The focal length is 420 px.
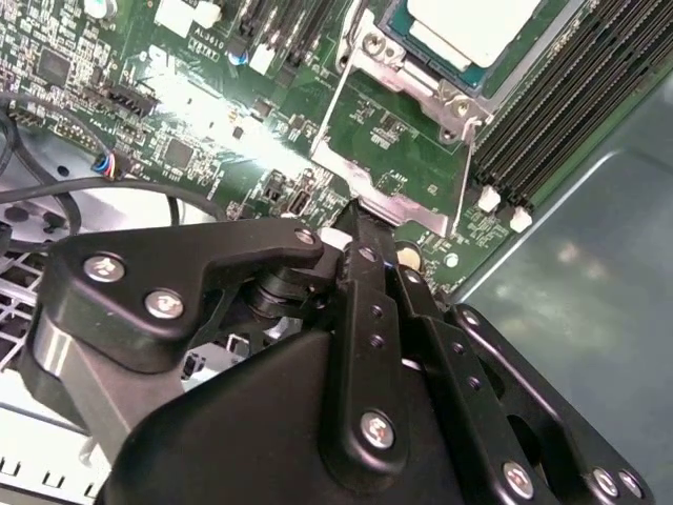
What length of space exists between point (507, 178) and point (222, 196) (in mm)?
137

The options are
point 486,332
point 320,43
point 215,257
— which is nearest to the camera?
point 215,257

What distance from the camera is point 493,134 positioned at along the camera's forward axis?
187mm

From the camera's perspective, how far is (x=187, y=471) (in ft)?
0.17

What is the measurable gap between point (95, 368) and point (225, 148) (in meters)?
0.14

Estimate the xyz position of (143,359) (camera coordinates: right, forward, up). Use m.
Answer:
(-0.030, 0.066, -0.017)

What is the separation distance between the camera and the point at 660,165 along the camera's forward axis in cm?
16.2

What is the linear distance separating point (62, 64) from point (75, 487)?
0.19 metres

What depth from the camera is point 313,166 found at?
0.647 ft

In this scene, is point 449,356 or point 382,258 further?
point 382,258

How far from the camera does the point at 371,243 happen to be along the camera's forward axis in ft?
0.45

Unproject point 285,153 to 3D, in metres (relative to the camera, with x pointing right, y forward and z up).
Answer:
(-0.023, 0.193, 0.045)

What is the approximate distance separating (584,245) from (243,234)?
0.495ft

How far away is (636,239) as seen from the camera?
0.16m

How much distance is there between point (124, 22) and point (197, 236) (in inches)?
4.97

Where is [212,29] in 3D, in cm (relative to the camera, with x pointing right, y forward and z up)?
(-4.9, 16.5, 8.8)

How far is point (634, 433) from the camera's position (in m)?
0.30

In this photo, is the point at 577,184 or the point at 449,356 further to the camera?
the point at 577,184

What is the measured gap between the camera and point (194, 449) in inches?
2.11

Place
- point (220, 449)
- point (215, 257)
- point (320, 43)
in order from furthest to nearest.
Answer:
point (320, 43), point (215, 257), point (220, 449)

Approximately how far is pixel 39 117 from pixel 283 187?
0.367 ft

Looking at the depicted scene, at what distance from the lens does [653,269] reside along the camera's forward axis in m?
0.17

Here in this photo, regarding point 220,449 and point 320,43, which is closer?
point 220,449
